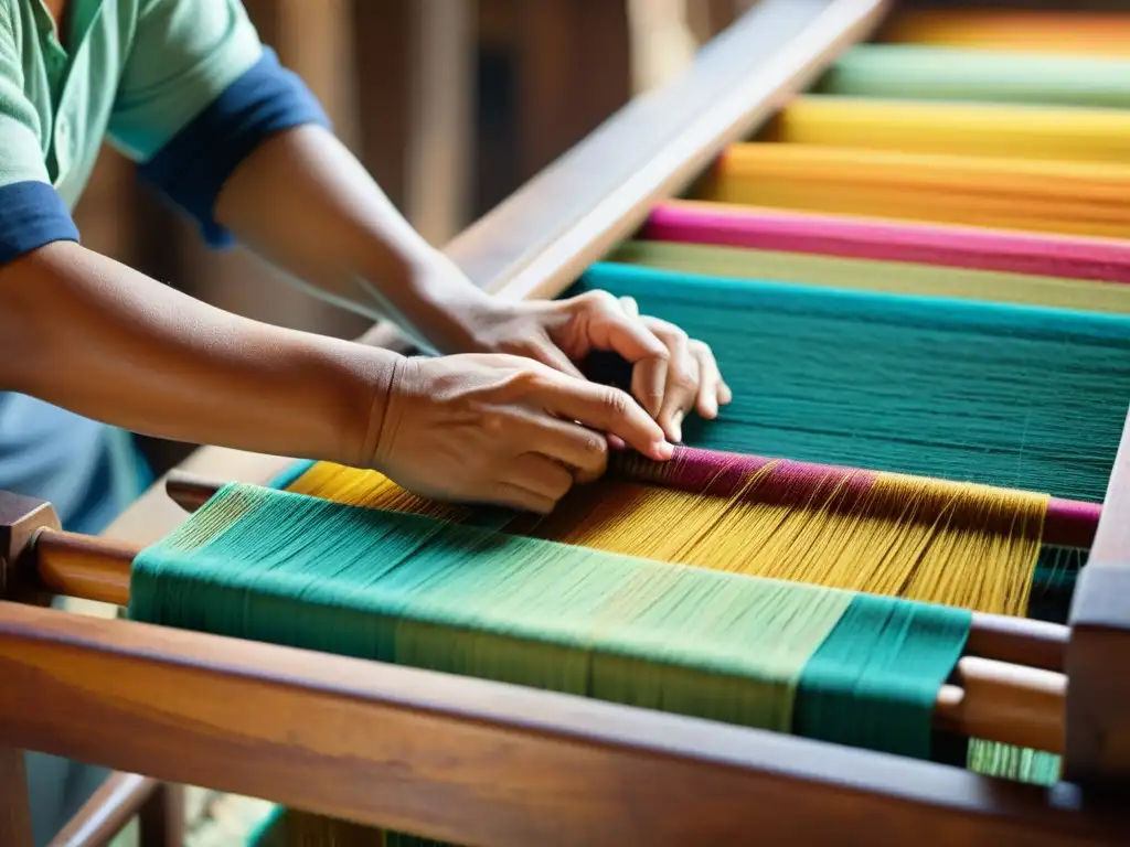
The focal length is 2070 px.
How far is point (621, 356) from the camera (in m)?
1.238
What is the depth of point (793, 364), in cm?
131.0
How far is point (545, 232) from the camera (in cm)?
147.3
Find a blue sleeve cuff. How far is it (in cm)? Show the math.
Position in the image: (228, 140)
Opposite edges: (172, 201), (291, 73)
Span in pixels = sqrt((291 - 172)^2 + (201 - 73)^2) = 175 px
Real span: about 12.0 cm
Distance from the camera = focal length * real span / span in pixels = 2070 * 12.0 / 175 = 141.9 cm
